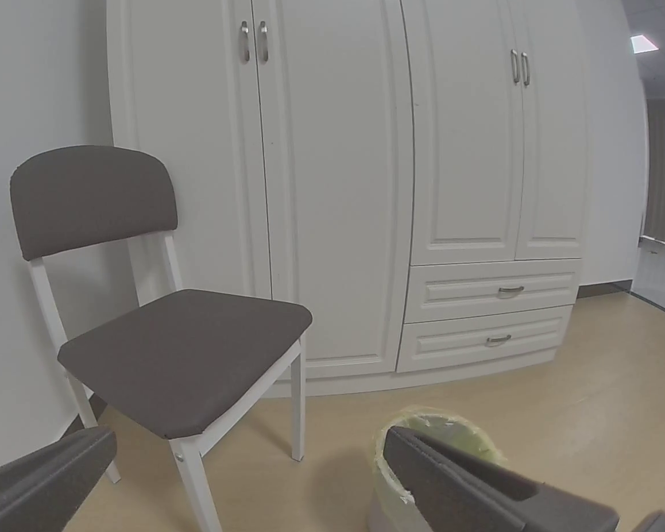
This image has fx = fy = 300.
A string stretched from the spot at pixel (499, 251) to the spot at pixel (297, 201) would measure 65.9 centimeters.
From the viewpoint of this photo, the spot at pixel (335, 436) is 79.1 centimeters away.
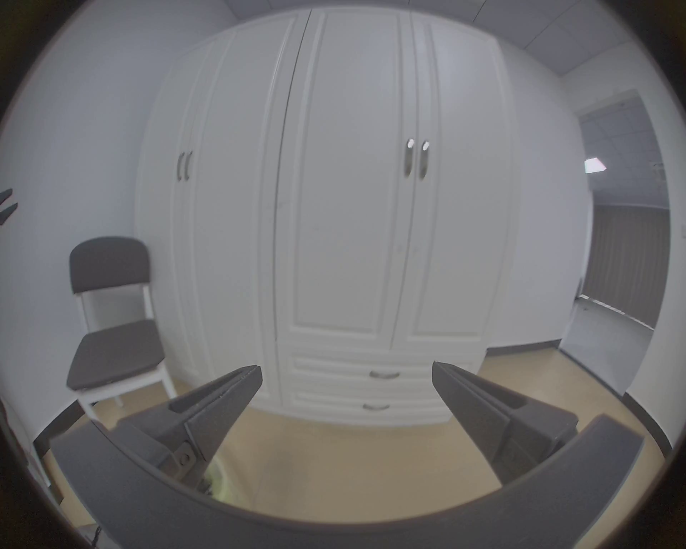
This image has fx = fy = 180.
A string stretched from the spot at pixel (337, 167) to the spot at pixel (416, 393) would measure 84.5 centimeters.
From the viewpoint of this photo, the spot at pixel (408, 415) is 66.5 centimeters away.
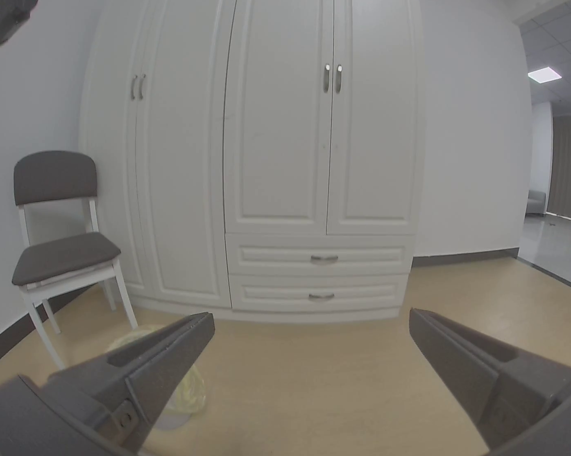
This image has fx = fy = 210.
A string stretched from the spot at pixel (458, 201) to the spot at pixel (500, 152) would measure 61.6 centimeters.
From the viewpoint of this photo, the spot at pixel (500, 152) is 112.9 centimeters away.
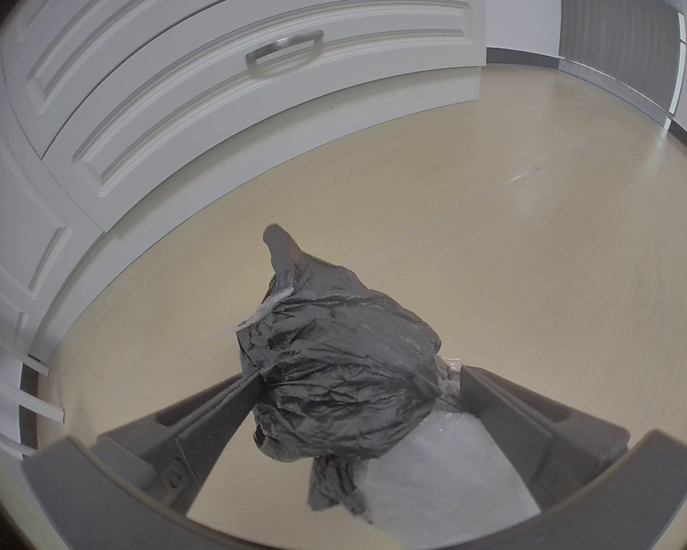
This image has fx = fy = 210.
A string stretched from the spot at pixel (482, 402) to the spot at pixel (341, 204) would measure 20.8 centimeters.
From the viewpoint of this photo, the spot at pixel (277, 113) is 26.1 centimeters away.
